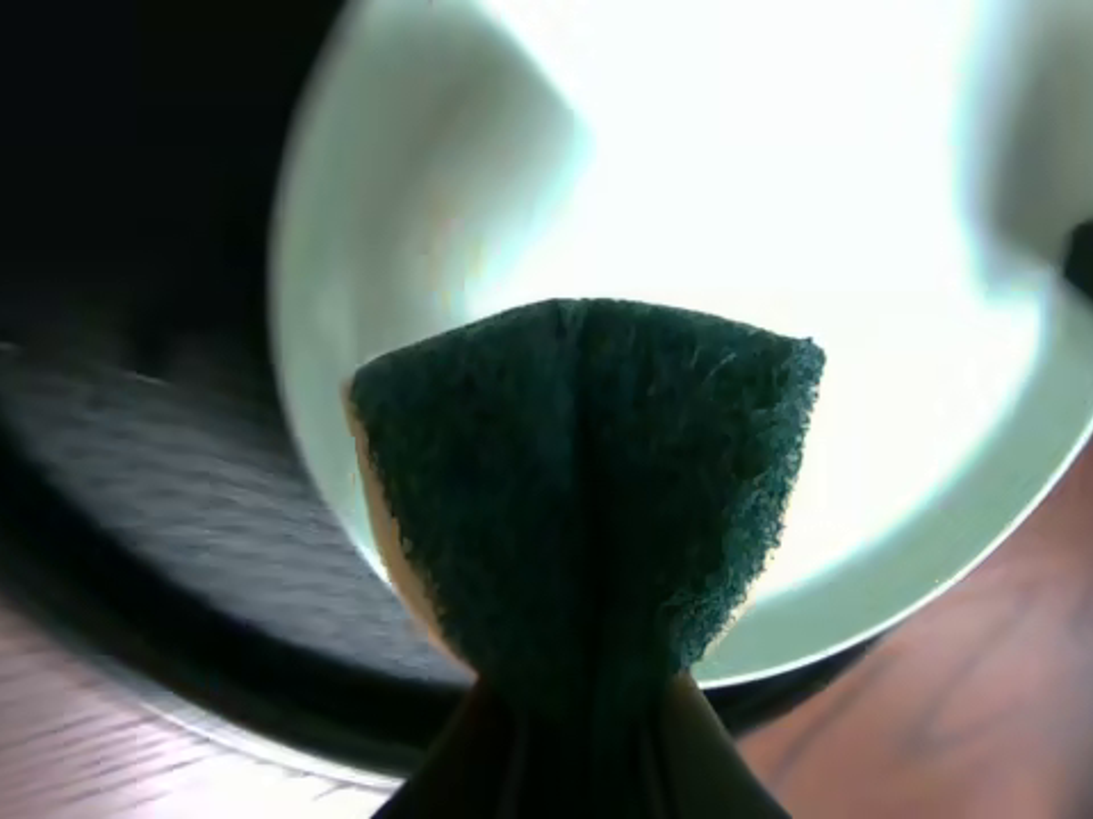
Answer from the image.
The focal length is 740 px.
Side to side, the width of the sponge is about 43 mm.
